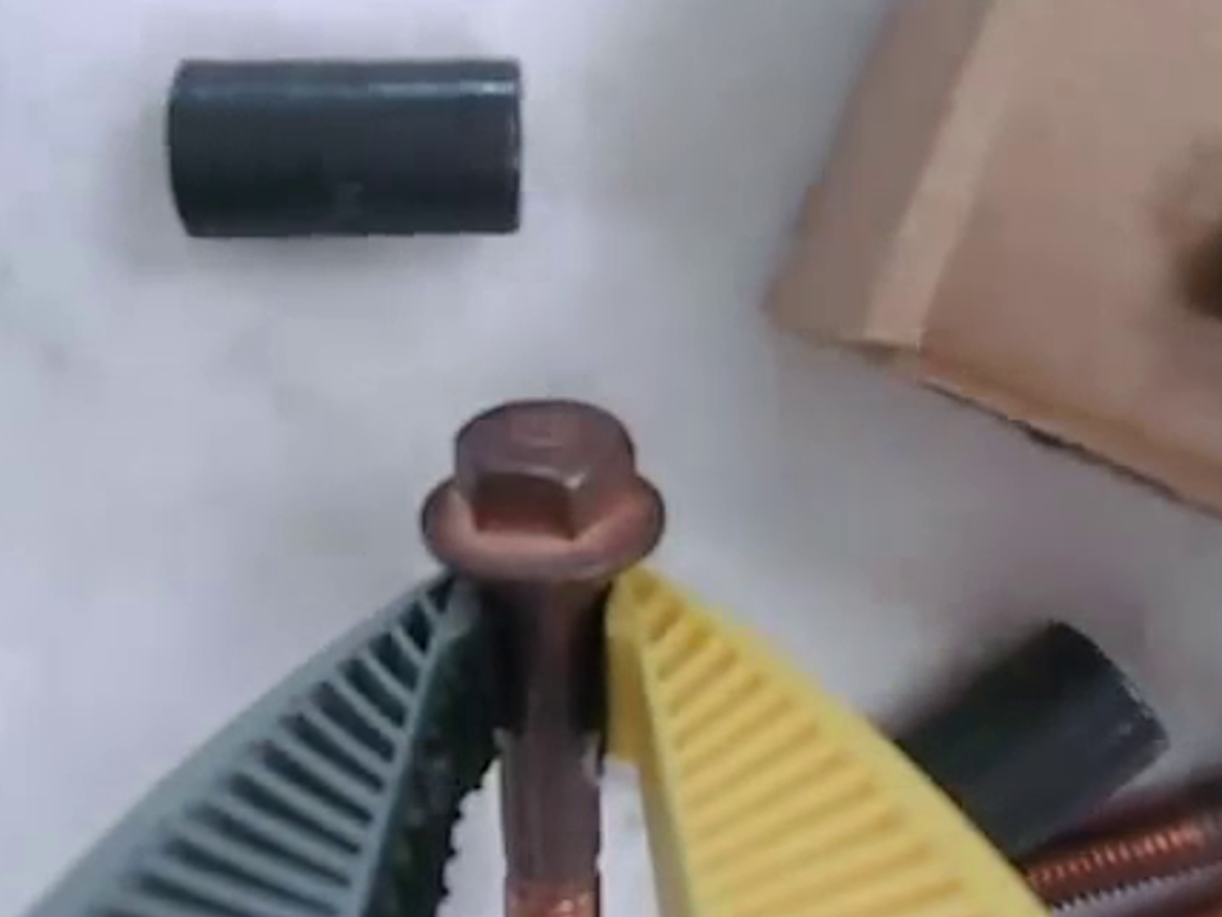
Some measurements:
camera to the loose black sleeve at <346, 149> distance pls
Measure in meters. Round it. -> 0.13
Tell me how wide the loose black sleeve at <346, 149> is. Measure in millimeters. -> 18
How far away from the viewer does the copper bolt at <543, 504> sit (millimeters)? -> 113
